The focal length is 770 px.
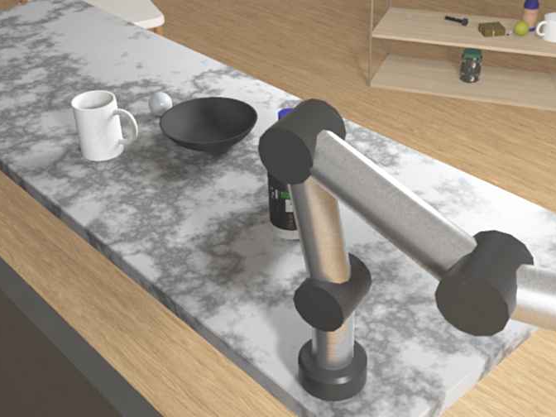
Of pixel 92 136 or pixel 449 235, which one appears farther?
pixel 92 136

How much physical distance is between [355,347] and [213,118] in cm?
62.9

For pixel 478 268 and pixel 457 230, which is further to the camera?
pixel 457 230

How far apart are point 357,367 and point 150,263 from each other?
1.152 ft

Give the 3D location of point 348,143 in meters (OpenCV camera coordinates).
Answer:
(0.119, -0.109, 1.299)

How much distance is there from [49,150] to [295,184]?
29.13 inches

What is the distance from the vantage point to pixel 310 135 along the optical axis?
0.681m

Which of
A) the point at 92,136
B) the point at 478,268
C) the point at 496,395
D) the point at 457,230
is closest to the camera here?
the point at 478,268

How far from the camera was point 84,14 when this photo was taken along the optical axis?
1.852 metres

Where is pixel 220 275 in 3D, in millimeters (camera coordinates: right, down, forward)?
(-76, 89, 1023)

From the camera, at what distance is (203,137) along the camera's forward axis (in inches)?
52.15

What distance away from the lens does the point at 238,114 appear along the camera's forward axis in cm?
135.2

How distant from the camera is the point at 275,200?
1.058 m

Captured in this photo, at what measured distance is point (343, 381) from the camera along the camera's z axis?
0.821 meters

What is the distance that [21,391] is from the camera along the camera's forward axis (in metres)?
0.755

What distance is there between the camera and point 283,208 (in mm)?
1056

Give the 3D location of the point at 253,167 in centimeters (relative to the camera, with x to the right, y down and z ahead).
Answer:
(-3.9, -6.6, 124.6)

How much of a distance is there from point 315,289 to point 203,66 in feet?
3.006

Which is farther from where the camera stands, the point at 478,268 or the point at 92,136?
the point at 92,136

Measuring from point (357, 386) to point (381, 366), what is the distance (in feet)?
0.183

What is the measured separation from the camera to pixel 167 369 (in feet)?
6.183

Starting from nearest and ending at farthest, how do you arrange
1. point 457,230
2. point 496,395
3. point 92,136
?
point 457,230, point 92,136, point 496,395

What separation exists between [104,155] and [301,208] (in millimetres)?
636
